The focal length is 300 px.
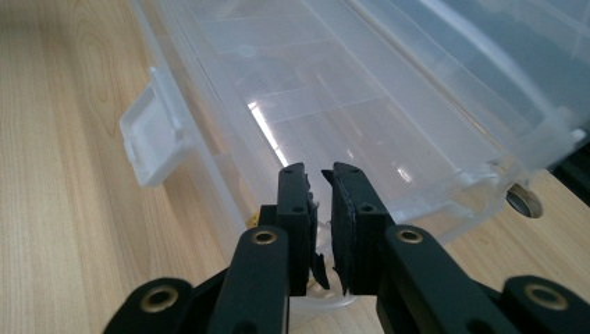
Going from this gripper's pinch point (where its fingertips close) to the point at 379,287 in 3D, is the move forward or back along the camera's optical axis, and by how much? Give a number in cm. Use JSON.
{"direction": "back", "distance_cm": 3.6}

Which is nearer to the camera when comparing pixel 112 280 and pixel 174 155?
pixel 174 155

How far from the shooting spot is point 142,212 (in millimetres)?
248

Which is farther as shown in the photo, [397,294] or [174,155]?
[174,155]

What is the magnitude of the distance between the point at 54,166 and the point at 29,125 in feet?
0.18

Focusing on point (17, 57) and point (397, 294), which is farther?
point (17, 57)

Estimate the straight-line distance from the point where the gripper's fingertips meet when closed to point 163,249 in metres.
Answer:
0.17

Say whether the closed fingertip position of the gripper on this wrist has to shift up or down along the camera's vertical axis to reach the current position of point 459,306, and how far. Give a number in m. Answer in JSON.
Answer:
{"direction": "down", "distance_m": 0.016}

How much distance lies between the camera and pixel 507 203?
345 mm

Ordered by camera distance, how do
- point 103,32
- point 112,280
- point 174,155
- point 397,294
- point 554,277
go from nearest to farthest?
point 397,294
point 174,155
point 112,280
point 554,277
point 103,32

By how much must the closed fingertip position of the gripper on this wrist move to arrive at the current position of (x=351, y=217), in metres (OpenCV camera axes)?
(0.006, 0.007, -0.034)

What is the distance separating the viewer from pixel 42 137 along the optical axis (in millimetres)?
269

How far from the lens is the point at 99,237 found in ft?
0.75

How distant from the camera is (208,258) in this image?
23.7 centimetres

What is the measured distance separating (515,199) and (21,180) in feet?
1.62

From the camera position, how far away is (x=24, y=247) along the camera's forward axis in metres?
0.21

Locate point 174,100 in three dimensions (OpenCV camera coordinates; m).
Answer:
(-0.077, -0.043, 0.194)

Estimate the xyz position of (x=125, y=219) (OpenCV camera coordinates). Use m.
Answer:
(-0.135, 0.042, 0.241)

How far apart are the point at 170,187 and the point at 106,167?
59 mm

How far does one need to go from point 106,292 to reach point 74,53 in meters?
0.28

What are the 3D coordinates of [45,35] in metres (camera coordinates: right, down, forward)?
(-0.289, -0.153, 0.349)

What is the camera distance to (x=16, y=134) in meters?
0.27

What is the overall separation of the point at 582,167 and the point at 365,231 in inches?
81.13

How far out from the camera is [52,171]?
252 mm

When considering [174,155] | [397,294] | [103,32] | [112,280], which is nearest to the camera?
[397,294]

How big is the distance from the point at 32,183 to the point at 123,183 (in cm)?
6.6

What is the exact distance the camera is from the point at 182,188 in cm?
26.8
